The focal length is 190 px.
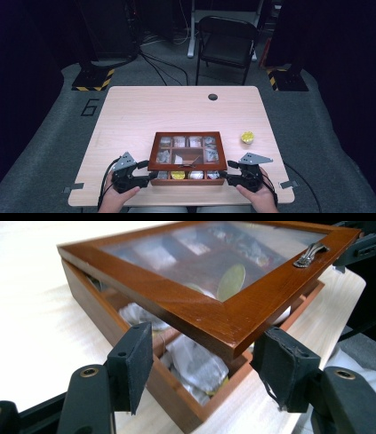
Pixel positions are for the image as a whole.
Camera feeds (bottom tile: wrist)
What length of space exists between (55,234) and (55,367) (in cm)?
22.8

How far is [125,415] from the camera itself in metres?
0.157

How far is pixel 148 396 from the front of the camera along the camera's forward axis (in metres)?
0.170

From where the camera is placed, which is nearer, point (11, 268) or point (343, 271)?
point (11, 268)

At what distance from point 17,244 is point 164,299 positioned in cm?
28.6

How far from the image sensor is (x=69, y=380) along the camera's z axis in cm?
16.4

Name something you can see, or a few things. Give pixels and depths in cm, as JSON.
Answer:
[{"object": "small metal handle", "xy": [311, 255], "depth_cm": 15.5}]

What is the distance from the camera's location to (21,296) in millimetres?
205

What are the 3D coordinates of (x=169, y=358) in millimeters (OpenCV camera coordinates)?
(-15, 25, 159)

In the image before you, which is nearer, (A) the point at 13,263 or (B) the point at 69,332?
(B) the point at 69,332

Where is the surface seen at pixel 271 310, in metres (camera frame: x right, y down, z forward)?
(0.036, -0.007, 0.084)

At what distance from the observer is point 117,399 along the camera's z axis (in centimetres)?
7.3

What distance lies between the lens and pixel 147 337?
0.298ft

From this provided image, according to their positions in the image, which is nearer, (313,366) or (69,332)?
(313,366)

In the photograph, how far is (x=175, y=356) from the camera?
0.153m

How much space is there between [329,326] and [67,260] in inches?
13.84

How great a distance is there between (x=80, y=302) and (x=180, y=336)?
12.3cm

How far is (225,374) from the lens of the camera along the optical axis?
0.529 ft
